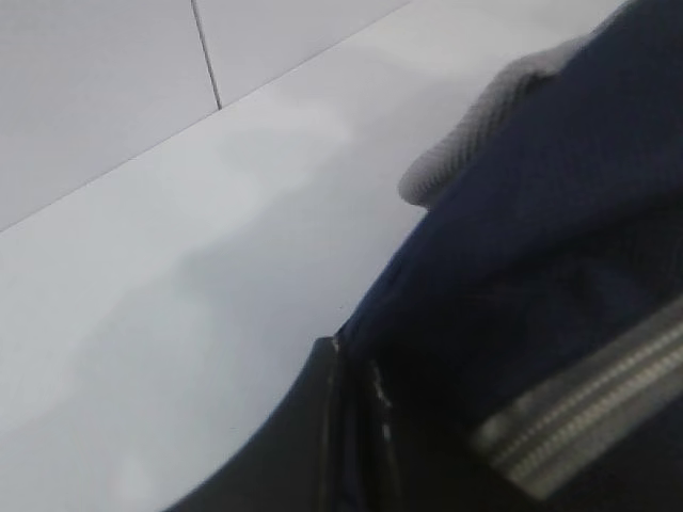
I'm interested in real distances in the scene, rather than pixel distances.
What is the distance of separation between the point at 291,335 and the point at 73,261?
0.134 m

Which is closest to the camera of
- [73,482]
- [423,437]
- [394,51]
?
[423,437]

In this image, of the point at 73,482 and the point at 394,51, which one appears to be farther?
the point at 394,51

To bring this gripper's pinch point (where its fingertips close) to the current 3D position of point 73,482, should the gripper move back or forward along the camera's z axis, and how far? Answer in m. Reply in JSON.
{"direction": "forward", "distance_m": 0.098}

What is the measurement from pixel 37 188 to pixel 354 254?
0.196 metres

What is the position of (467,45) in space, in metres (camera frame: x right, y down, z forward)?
(0.115, -0.176, 0.481)

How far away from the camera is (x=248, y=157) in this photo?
36.3 cm

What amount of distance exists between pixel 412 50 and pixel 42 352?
37.5 cm

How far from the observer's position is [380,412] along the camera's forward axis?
0.278 feet

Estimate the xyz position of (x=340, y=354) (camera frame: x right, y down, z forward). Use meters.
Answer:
(0.000, 0.023, 0.106)

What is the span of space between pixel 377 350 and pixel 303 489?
0.045 m

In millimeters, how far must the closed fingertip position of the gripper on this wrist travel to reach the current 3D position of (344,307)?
160

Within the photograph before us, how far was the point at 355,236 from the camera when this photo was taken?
1.037 ft

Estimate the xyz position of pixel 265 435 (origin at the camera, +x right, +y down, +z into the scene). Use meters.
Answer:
(-0.011, 0.030, 0.079)

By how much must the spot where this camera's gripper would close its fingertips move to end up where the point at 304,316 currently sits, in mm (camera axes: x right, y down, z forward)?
(-21, 9, 154)

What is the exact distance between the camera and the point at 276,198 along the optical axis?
0.336 metres

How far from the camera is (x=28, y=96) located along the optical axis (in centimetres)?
29.4

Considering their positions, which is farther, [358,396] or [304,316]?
[304,316]

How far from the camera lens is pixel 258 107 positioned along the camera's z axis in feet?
1.336

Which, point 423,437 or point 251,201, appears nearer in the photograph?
point 423,437

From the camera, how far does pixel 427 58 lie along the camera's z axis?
18.29 inches

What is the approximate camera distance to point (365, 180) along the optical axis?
0.351 metres

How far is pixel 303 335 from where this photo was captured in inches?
10.49

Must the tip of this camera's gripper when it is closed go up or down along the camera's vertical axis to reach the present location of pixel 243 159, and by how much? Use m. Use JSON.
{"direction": "up", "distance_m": 0.086}

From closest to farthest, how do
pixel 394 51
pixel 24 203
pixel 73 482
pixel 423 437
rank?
pixel 423 437
pixel 73 482
pixel 24 203
pixel 394 51

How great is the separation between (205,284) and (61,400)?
8.6cm

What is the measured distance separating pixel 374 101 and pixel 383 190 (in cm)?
10.4
